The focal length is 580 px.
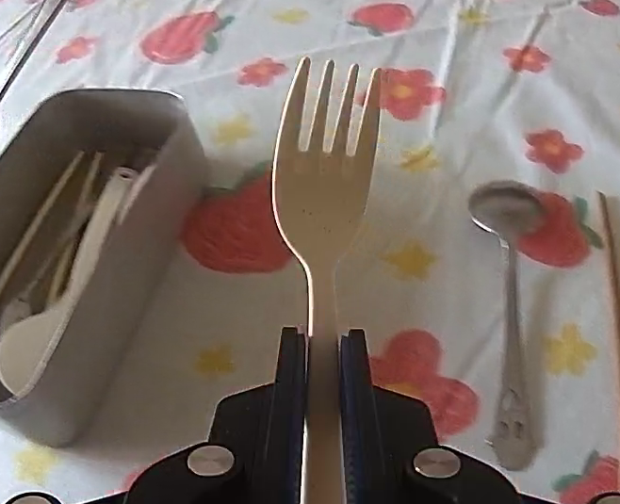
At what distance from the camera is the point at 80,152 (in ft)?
1.275

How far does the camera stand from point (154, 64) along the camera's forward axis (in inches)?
17.79

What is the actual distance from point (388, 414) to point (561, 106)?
317 millimetres

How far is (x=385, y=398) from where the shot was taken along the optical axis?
103 mm

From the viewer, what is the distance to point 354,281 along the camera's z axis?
0.976 feet

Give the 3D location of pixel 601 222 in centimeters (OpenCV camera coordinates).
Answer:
(16.0, -1.4, 29.0)

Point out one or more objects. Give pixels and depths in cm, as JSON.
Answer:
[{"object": "cream fork", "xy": [330, 173], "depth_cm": 16.5}, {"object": "tin", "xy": [127, 268], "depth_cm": 28.6}]

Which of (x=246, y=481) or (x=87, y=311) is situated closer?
(x=246, y=481)

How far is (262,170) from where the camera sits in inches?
14.00

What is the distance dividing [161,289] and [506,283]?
18.4 centimetres

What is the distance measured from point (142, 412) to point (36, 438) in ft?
0.186

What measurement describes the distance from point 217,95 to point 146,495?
36.8 cm

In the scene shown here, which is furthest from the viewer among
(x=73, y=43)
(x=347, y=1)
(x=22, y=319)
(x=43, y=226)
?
(x=73, y=43)

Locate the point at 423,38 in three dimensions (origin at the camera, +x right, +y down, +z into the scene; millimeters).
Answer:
(86, -161, 413)

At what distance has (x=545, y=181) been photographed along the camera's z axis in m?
0.314

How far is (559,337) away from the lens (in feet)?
0.847

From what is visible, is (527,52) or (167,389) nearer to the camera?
(167,389)

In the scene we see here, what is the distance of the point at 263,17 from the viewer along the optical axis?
1.530 ft
